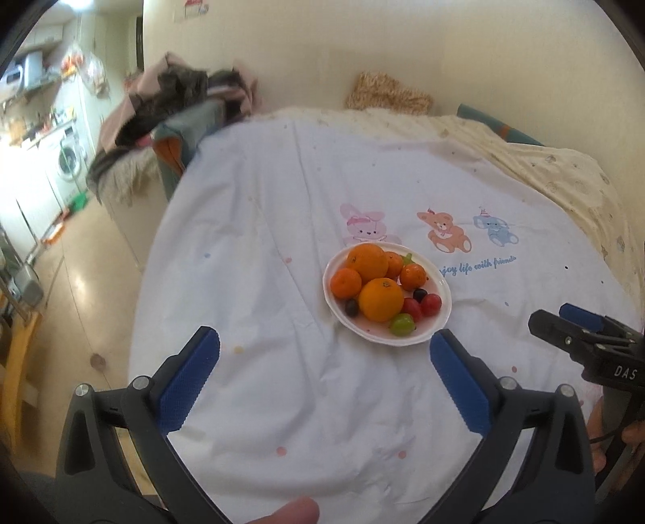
how far away is point <292, 437> from the camera in this shot
A: 41.1 centimetres B: 84.0 centimetres C: 20.1 centimetres D: 171.7 centimetres
C: 20.1 centimetres

Work out how far point <336, 174> is from the camera's viewpoint.
A: 41.5 centimetres B: 20.8 centimetres C: 58.6 centimetres D: 29.4 centimetres
C: 58.6 centimetres

So is point <261, 290> further from the camera than 20 centimetres, would you say?
A: No B: Yes
B: Yes

how far between point <292, 437> and point <336, 174>
A: 12.8 centimetres B: 26.6 centimetres C: 54.9 centimetres
C: 54.9 centimetres

Tell me the distance between the camera and point <282, 265>.
A: 24.9 centimetres B: 37.8 centimetres
B: 37.8 centimetres

Depth-wise, point <334, 453> or point <523, 362>: which comes first?
A: point <334, 453> B: point <523, 362>
A: point <334, 453>

What's the depth of point <346, 224> in this frame?
A: 47.5 centimetres B: 76.8 centimetres C: 124.4 centimetres
A: 47.5 centimetres

